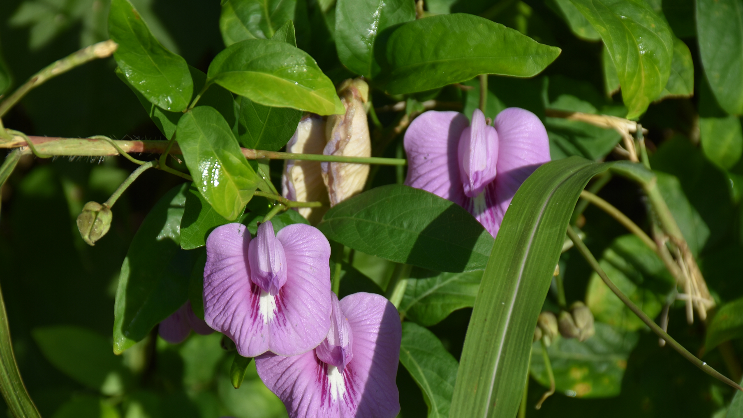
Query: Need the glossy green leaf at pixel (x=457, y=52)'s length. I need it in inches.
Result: about 2.0 inches
